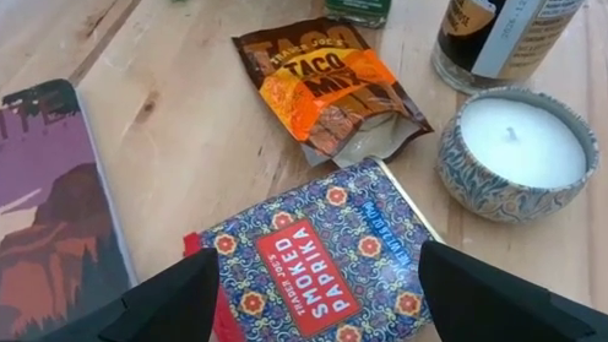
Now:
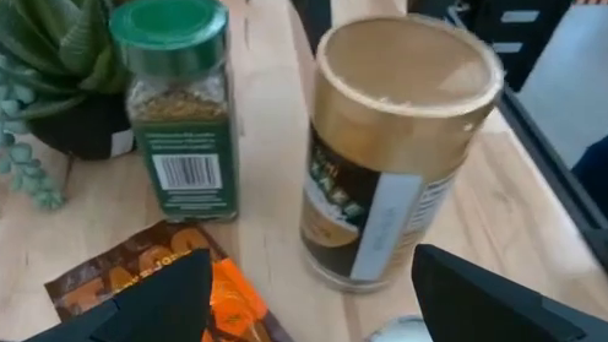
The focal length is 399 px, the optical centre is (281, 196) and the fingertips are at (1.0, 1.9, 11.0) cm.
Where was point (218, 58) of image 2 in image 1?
out of view
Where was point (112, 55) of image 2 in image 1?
out of view
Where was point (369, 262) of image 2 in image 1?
[493, 55]
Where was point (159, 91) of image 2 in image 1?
out of view
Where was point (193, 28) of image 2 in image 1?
out of view
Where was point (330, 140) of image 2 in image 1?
out of view
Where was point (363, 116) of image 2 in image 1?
out of view
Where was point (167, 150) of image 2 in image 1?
out of view
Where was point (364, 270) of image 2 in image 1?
[486, 64]
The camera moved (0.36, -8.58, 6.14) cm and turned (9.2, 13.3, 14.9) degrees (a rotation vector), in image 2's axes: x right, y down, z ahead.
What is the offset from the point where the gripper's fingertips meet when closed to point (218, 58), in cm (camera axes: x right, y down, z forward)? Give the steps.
Same point in image 1: out of view, so can't triangulate
Depth ≈ 15.0 cm
Right of the camera = (x - centre x) · depth / focal length = (218 - 281) · 15.0 / 399 = -2.4 cm
Down from the camera = (y - centre y) · depth / focal length = (58 - 196) · 15.0 / 399 = -5.2 cm
From the fingertips = (right, down, depth) - fingertips = (-2.4, -5.2, 15.0) - (1.0, 1.9, 11.0) = (-3.4, -7.1, 4.0) cm
Between the fingers? no
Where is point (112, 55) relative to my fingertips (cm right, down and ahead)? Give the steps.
Same point in image 1: out of view, so can't triangulate
Depth ≈ 17.1 cm
Right of the camera = (x - centre x) · depth / focal length = (112 - 281) · 17.1 / 399 = -7.2 cm
Down from the camera = (y - centre y) · depth / focal length = (55 - 196) · 17.1 / 399 = -6.0 cm
From the fingertips = (right, down, depth) - fingertips = (-7.2, -6.0, 17.1) - (1.0, 1.9, 11.0) = (-8.2, -7.9, 6.1) cm
Between the fingers? no
